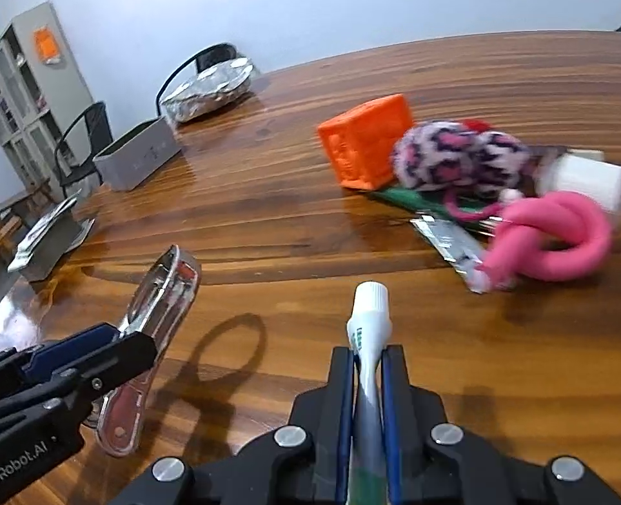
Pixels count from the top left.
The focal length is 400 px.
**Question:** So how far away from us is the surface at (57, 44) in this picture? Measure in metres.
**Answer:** 2.34 m

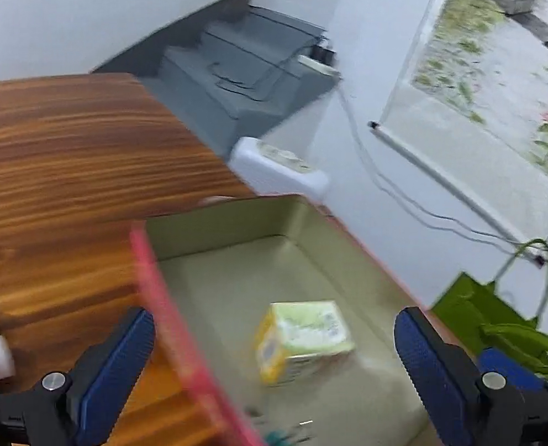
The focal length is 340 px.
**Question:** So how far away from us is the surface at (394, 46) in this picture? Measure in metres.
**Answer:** 1.07 m

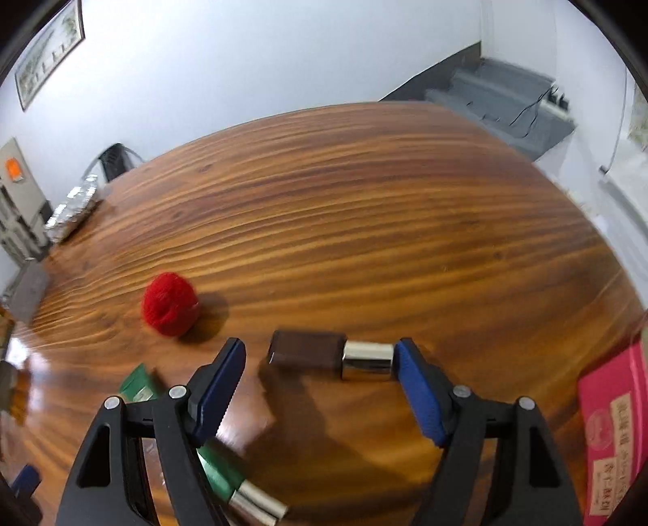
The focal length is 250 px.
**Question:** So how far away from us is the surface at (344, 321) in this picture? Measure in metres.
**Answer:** 0.14 m

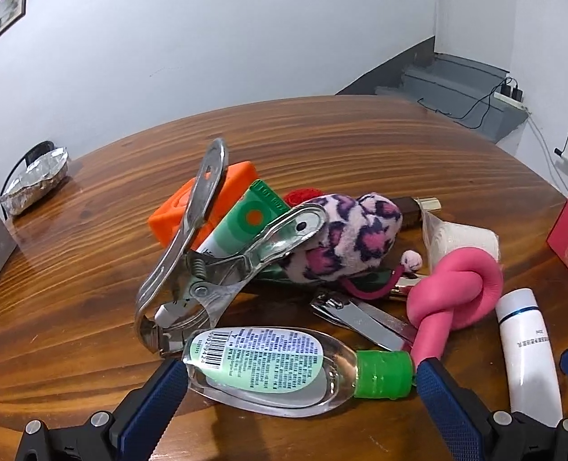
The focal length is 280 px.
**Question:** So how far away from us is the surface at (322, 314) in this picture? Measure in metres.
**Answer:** 0.14 m

